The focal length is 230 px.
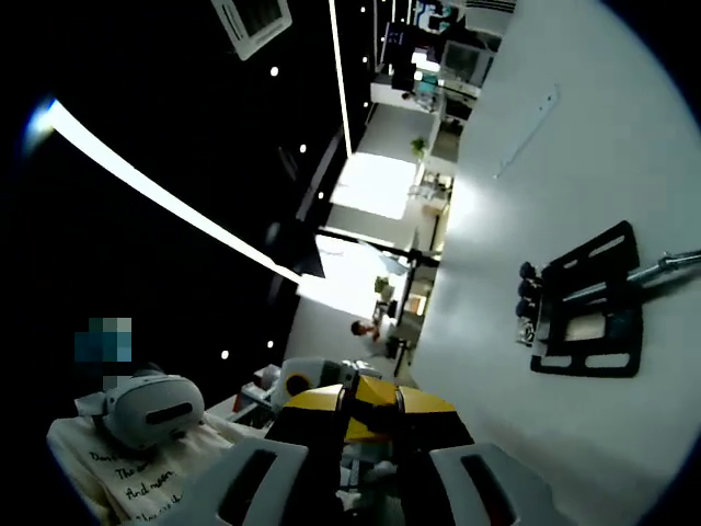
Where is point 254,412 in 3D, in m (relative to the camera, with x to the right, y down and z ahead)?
(-1.073, 1.343, 1.856)

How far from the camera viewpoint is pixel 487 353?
0.34 metres

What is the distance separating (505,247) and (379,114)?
5.21m

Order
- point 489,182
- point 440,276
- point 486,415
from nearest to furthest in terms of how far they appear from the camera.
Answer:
point 486,415 < point 489,182 < point 440,276

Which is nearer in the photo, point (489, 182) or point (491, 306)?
point (491, 306)

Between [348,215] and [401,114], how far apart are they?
263.6cm

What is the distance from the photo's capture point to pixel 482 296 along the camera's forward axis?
1.404 ft

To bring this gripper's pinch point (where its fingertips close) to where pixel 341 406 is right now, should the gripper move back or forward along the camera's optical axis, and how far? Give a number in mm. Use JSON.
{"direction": "back", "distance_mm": 40}

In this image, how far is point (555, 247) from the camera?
0.22 metres

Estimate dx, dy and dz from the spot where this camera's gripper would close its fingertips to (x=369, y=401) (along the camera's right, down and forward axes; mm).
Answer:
(1, 22, 17)

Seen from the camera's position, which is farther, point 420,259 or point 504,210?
point 420,259

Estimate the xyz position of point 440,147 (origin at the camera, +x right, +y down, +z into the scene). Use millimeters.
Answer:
(1280, -2127, 3208)

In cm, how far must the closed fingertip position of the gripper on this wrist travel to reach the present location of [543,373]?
21.4

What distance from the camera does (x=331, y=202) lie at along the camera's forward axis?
14.394 ft

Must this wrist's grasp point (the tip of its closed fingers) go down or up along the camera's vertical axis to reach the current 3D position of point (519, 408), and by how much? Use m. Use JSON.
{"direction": "down", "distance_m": 0.097}

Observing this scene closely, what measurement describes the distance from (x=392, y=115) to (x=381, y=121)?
0.965ft

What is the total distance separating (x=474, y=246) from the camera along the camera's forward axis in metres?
0.55

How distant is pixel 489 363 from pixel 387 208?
4213mm

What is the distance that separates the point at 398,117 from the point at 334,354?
5079mm

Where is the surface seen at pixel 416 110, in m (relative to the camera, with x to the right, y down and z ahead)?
(1.200, -3.697, 4.049)

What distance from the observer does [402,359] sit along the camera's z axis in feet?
13.32

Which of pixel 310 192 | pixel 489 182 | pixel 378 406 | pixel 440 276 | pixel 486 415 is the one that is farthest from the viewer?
pixel 310 192

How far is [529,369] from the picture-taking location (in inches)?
8.53

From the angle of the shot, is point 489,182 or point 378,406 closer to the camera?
point 378,406

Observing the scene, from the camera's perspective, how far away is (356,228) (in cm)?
435.3

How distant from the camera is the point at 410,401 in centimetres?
9.0

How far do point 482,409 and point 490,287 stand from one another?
23.0cm
